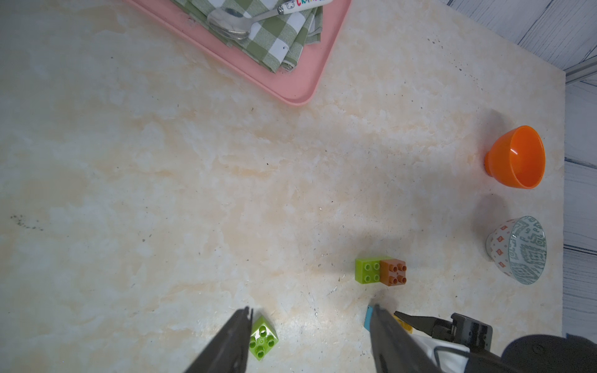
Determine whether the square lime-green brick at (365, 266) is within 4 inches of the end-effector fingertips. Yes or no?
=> No
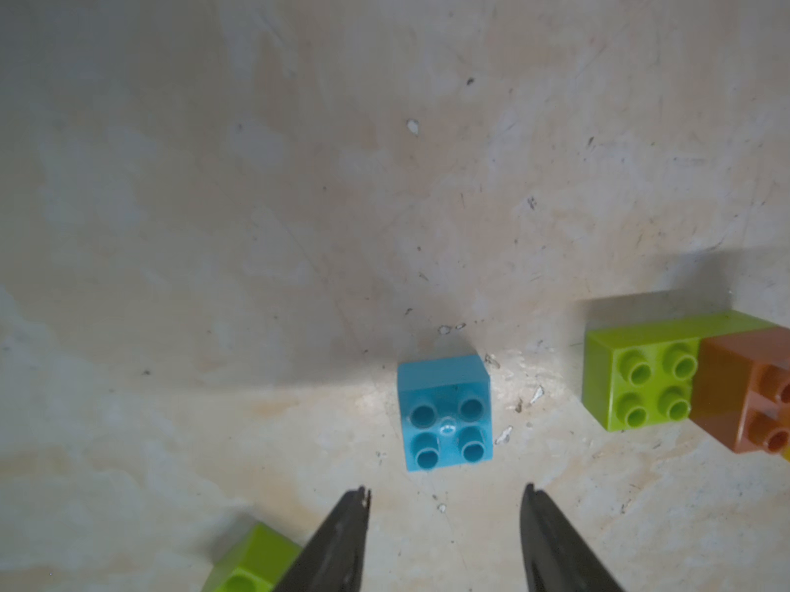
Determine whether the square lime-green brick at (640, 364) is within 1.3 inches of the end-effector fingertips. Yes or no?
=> No
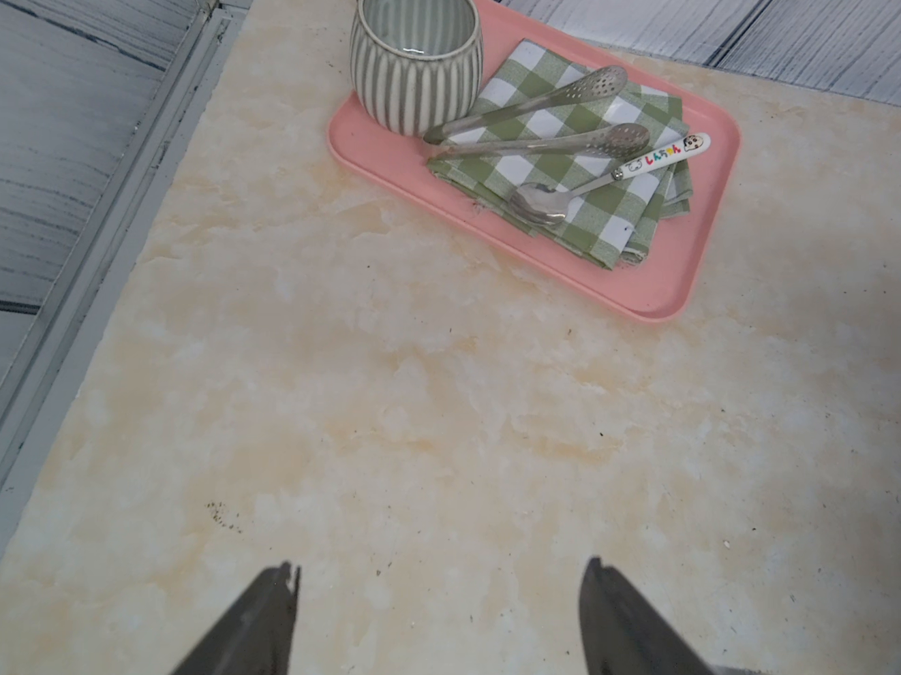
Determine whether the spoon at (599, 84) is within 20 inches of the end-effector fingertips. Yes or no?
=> Yes
